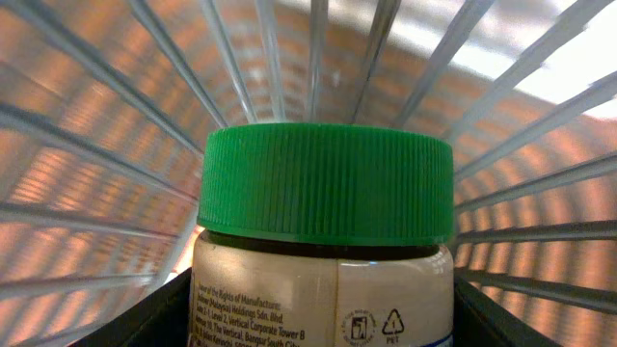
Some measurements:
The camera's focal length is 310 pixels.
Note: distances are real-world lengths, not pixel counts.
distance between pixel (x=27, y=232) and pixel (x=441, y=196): 17 centimetres
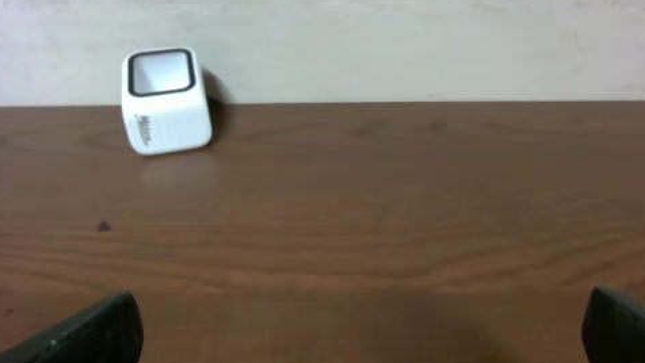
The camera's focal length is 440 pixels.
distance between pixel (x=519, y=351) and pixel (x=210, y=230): 26 centimetres
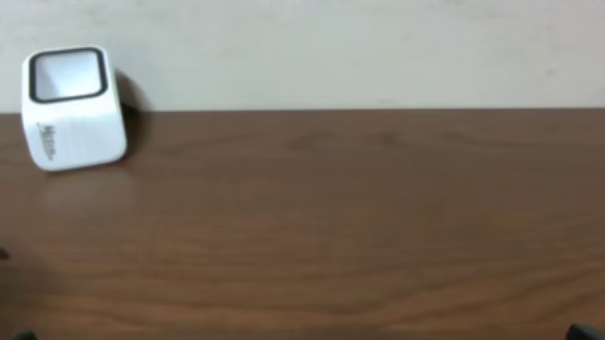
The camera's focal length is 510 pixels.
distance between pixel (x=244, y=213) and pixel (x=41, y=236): 16 centimetres
